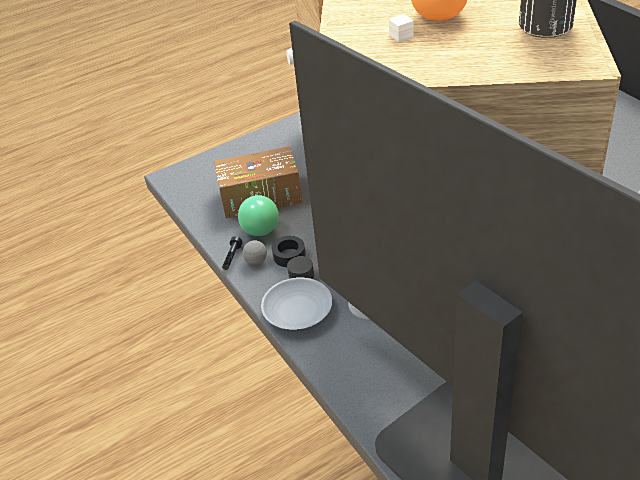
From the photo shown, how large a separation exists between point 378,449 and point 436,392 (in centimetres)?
10.7

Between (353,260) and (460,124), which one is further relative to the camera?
(353,260)

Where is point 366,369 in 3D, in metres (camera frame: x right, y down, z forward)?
(0.060, 0.167, 1.018)

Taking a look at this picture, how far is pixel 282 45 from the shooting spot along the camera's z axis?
3.664 meters

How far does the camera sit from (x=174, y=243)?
2.678 meters

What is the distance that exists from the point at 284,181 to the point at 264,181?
1.26 inches

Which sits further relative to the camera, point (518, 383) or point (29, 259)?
point (29, 259)

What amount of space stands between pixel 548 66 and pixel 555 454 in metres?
0.440

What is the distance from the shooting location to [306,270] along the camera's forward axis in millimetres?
1130

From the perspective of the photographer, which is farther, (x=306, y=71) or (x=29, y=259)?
(x=29, y=259)

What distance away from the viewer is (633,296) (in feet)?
1.903

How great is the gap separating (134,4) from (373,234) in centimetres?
366.4

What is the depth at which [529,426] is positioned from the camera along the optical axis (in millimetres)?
779

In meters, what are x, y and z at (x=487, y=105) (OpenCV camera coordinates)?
(0.195, -0.157, 0.921)

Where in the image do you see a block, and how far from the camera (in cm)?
(401, 28), 98.5 cm

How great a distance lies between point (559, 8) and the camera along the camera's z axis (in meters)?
0.941

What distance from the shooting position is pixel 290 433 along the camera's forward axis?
206.8 cm

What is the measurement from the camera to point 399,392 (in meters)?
0.986
